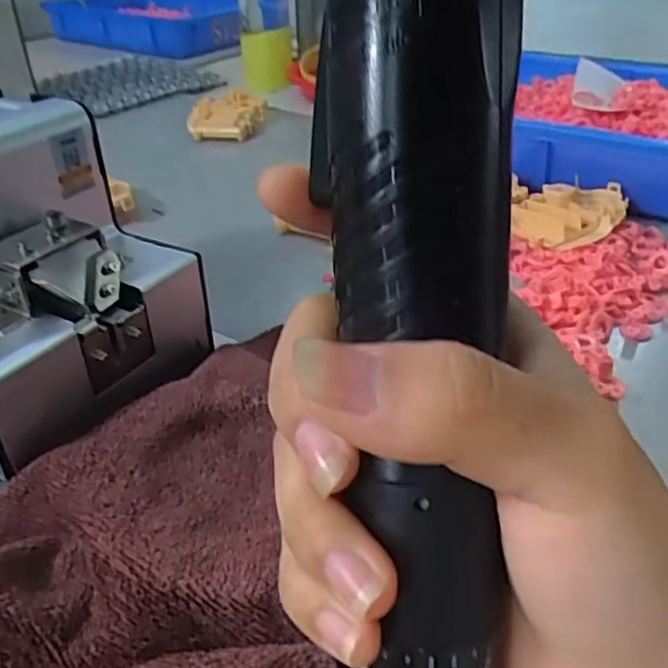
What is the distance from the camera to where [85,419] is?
0.958ft

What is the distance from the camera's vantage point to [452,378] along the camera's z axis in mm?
109

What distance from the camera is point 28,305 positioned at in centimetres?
28.1

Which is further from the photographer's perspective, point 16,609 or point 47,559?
point 47,559

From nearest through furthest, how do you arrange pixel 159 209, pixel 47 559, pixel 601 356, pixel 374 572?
pixel 374 572 → pixel 47 559 → pixel 601 356 → pixel 159 209

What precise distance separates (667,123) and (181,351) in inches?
17.95

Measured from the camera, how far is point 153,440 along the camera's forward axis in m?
0.264

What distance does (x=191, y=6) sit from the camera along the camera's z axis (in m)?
1.336

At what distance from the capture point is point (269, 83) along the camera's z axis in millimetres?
1065

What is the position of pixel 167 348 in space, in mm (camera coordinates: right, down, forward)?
(-85, 7, 346)

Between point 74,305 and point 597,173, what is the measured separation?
1.350 ft

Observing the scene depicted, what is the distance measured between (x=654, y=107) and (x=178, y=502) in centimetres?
55.7

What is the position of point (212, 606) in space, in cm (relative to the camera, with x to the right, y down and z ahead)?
(-3.7, 8.2, 20.7)

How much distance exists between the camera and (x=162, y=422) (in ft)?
0.897

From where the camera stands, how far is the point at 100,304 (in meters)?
0.294

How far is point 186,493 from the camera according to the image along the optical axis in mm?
249

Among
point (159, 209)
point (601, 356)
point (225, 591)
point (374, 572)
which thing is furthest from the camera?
point (159, 209)

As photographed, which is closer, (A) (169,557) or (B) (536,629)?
(B) (536,629)

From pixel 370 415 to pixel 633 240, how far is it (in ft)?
1.426

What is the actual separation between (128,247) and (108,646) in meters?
0.199

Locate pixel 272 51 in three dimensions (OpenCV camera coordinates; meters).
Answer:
(-0.090, -0.410, 0.990)

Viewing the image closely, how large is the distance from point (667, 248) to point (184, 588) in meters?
0.408
